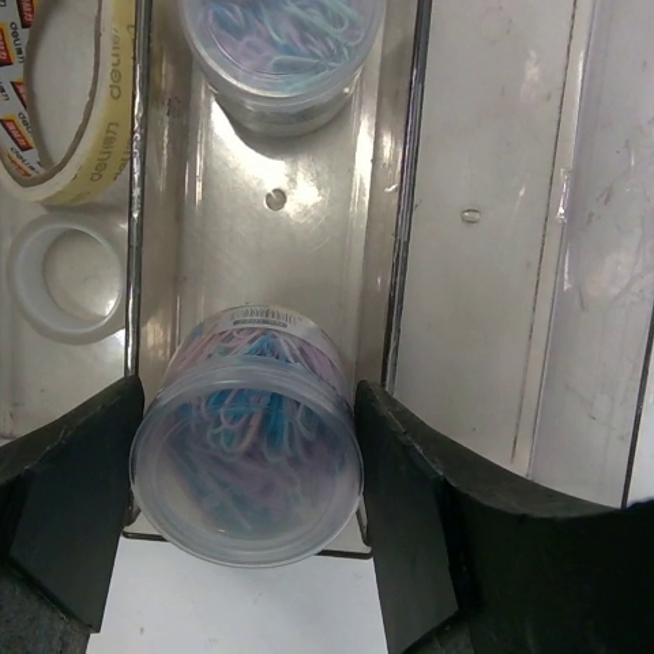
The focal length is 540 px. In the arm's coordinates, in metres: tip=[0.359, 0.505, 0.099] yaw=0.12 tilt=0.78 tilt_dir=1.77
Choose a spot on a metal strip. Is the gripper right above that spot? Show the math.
Metal strip: at (421, 27)
Going straight down, the gripper lands at: (248, 390)
Offset right in the picture ≈ 0.056 m
Offset up in the picture ≈ 0.122 m
Picture right, in the arm's axes = (cos(yaw), sin(yaw)) = (cos(0.12), sin(0.12)) = (0.993, 0.120)
Picture up, in the arm's axes = (-sin(yaw), cos(yaw)) = (-0.120, 0.993)
Move = offset right × picture right + offset up × picture up = 0.056 × (0.993, 0.120) + 0.122 × (-0.120, 0.993) = (0.041, 0.128) m
Goal = tip + move = (0.359, 0.505) + (0.041, 0.128) = (0.400, 0.633) m
Length of the move = √(0.041² + 0.128²) = 0.134 m
Lined up (within 0.02 m)? 0.134 ≥ 0.02, so no
